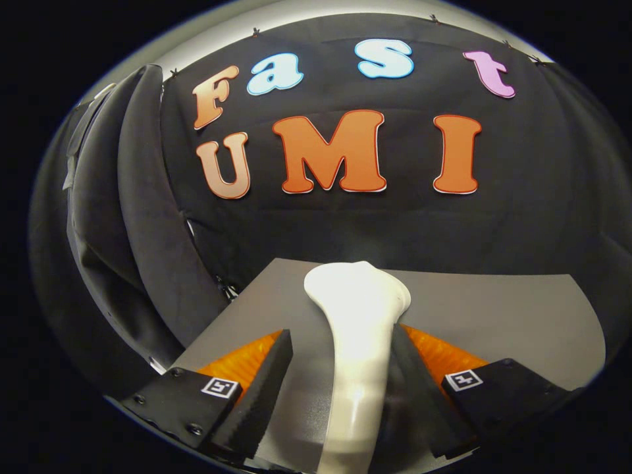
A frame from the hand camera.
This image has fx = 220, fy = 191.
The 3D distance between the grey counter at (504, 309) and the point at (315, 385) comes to 24.6 centimeters.
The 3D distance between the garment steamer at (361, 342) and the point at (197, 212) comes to 103.4 centimeters.
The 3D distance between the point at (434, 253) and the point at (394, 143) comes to 49.8 centimeters.
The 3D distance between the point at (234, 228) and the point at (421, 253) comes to 80.1 centimeters.
